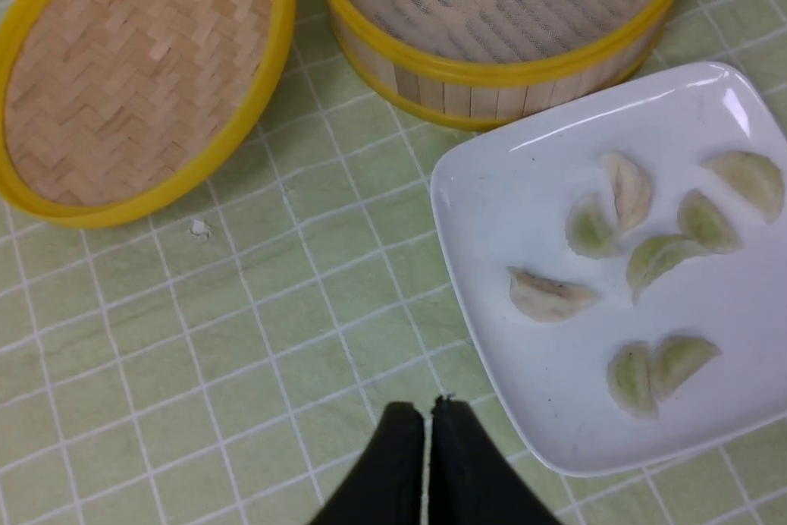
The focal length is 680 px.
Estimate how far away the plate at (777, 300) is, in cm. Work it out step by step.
True span ≈ 23.8 cm
Edge pixels: (589, 96), (721, 441)
Span in the image = √((721 - 589)² + (441 - 96)²) = 369 px
Depth = focal length × true span / span in the image = 680 × 23.8 / 369 = 43.9 cm
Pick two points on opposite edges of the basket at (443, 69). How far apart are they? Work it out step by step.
True span ≈ 20.0 cm
Edge pixels: (352, 65), (639, 65)
Span in the image = 639 - 352 = 287 px
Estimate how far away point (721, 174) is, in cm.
45.3
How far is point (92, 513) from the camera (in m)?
0.432
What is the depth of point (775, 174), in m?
0.437
